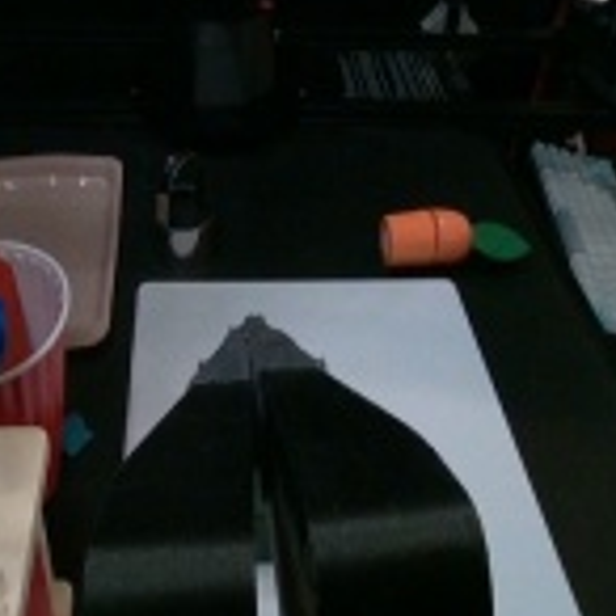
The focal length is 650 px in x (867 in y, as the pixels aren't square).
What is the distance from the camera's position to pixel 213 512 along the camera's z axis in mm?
79

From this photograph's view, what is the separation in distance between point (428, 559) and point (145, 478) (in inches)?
1.47

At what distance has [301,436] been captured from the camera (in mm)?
96

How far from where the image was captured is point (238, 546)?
74mm

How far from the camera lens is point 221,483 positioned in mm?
86

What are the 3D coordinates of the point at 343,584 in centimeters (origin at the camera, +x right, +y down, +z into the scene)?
(0.4, 2.2, 7.3)

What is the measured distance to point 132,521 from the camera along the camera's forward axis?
78 millimetres

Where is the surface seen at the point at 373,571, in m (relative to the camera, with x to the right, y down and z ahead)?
(0.007, 0.021, 0.074)

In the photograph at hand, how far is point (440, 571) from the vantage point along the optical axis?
7.4 cm

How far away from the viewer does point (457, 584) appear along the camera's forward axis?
74mm

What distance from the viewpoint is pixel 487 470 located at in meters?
0.438

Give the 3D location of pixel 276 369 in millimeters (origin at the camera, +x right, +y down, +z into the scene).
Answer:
(-6, 8, 123)

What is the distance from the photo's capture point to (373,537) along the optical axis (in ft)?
0.247
